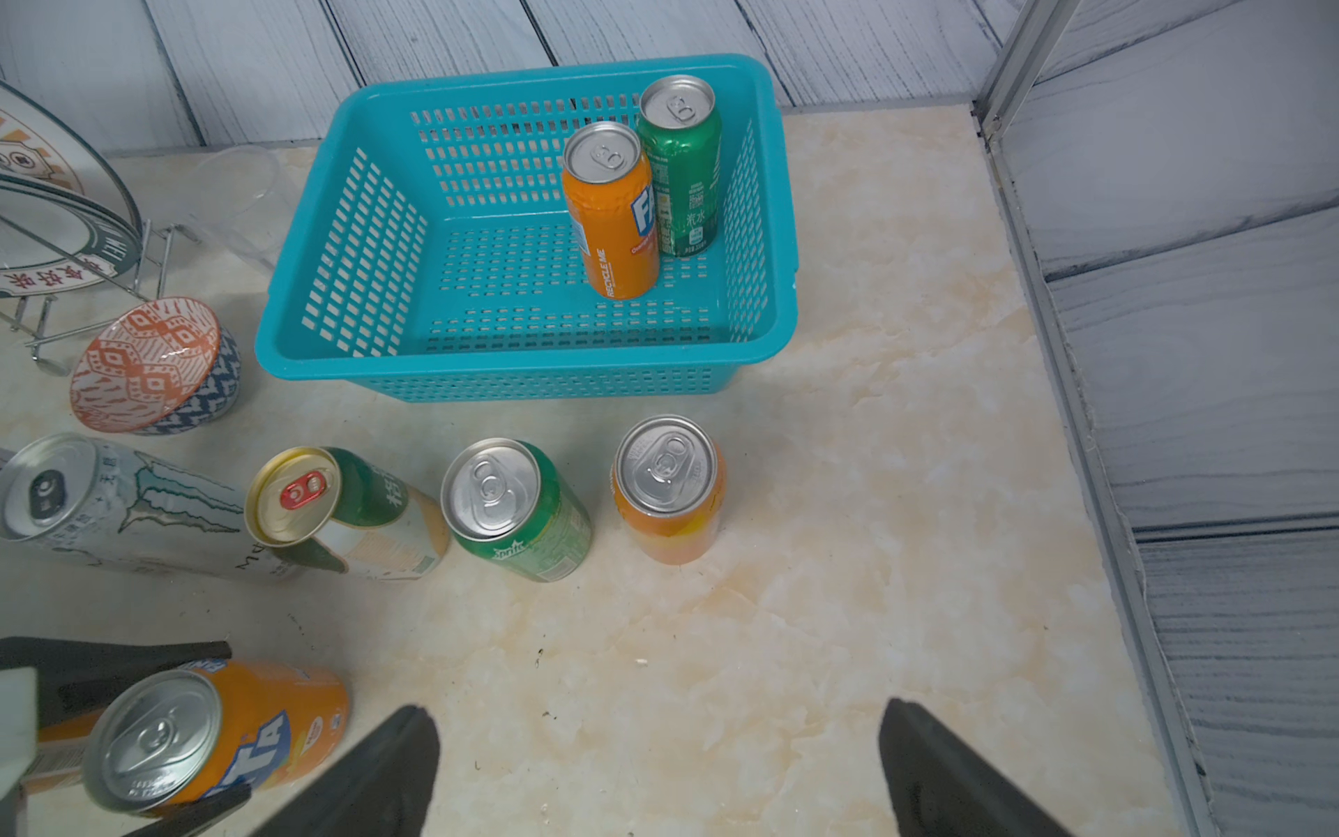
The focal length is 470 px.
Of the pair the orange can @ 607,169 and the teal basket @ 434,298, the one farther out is the teal basket.
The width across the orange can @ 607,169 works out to 6.1 cm.
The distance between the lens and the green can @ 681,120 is 32.8 cm.
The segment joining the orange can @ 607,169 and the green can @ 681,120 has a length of 6.5 cm.
